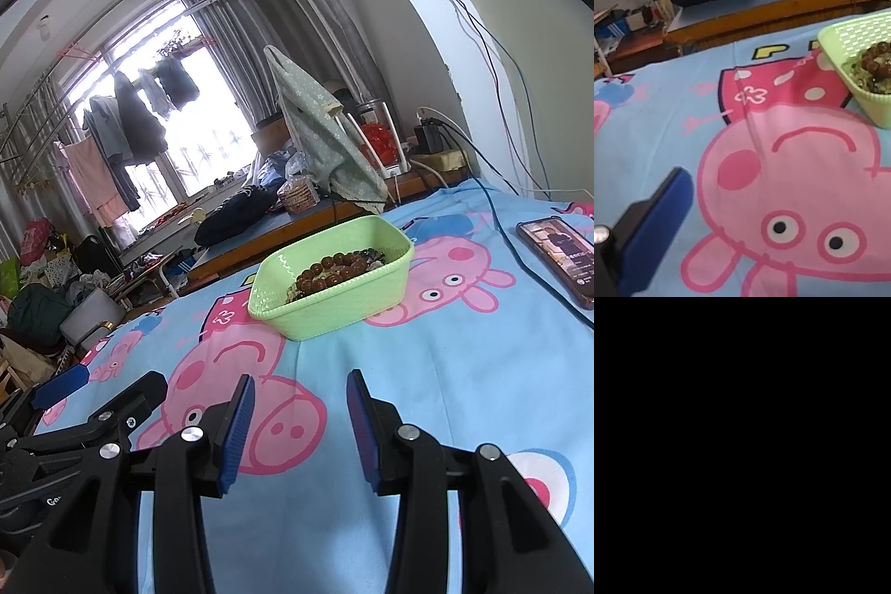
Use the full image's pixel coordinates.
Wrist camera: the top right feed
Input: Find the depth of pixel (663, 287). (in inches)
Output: 8.3 in
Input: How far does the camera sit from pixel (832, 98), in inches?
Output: 12.0 in
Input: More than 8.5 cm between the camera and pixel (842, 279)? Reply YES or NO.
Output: YES
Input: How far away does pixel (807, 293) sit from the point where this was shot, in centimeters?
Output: 17.8 cm
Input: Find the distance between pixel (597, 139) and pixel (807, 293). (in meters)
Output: 0.334 m
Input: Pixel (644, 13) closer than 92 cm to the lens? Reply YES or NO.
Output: NO
